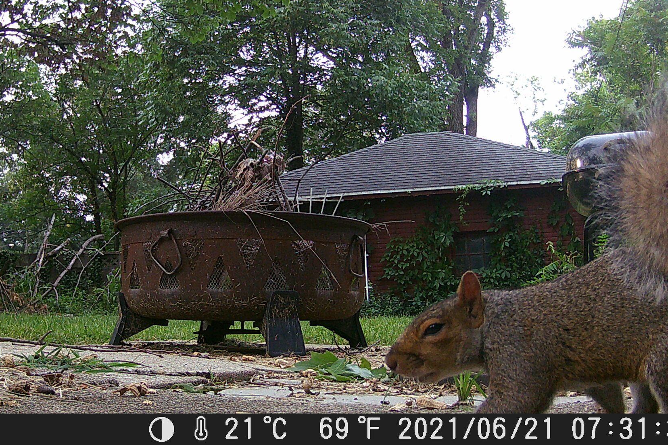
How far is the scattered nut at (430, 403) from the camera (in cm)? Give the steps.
Opposite edges: (415, 402), (449, 406)
Real span ~ 14.1 cm
Span in pixels = sqrt((449 - 415)**2 + (406 - 402)**2) = 34 px
Focal length ~ 760 px
Distance from the camera = focal length * real span / span in pixels = 760 * 14.1 / 34 = 315.2 cm
